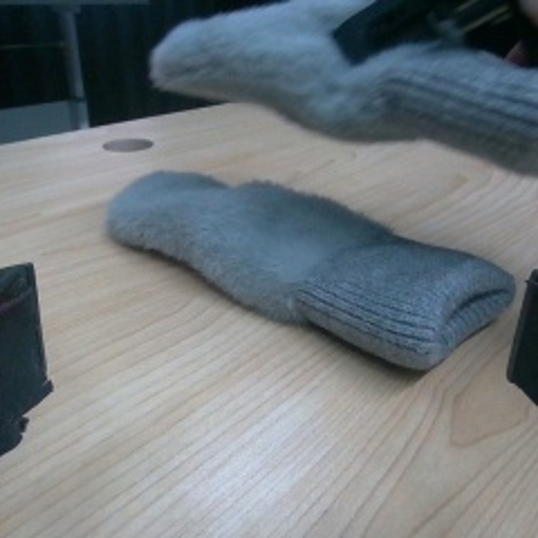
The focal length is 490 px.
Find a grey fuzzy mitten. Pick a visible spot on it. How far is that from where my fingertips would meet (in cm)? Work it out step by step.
Where the fingertips would meet: at (272, 301), depth ≈ 11.4 cm
Grey fuzzy mitten: at (314, 265), depth ≈ 22.4 cm
Ahead = object depth − fingertip depth = 22.4 − 11.4 = 11.0 cm
Right of the fingertips ≈ 2.9 cm
Down from the fingertips ≈ -0.9 cm
Straight-line distance = √(ahead² + right² + down²) = √(11.0² + 2.9² + (-0.9)²) = 11.4 cm
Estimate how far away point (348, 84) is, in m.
0.206
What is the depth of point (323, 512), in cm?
14.3
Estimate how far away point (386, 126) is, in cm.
19.6
